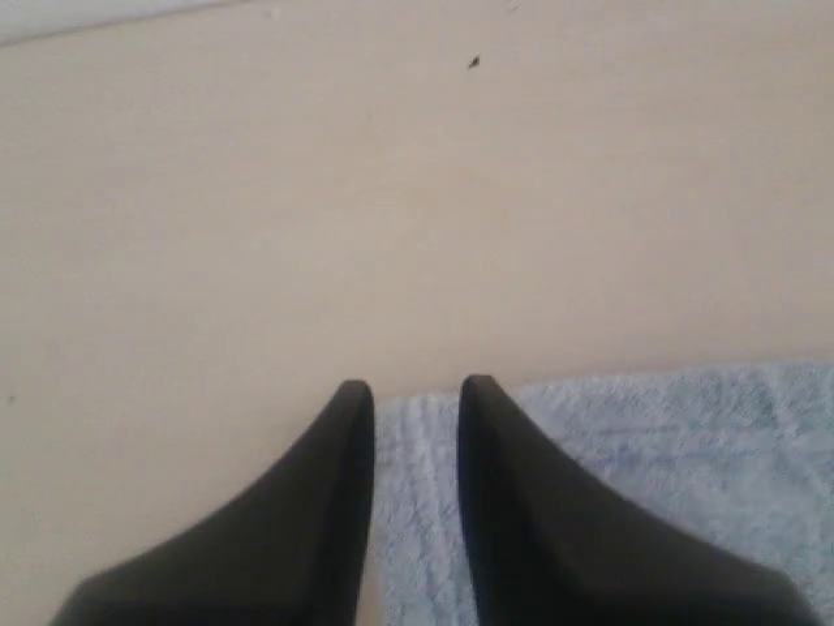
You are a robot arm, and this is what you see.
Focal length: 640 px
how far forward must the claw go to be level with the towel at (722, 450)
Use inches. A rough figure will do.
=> Approximately 2in.
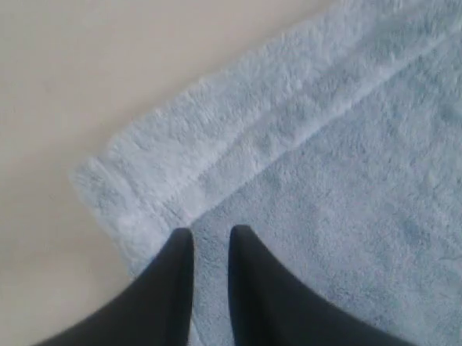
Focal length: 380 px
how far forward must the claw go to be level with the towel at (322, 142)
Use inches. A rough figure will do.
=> Approximately 3in.
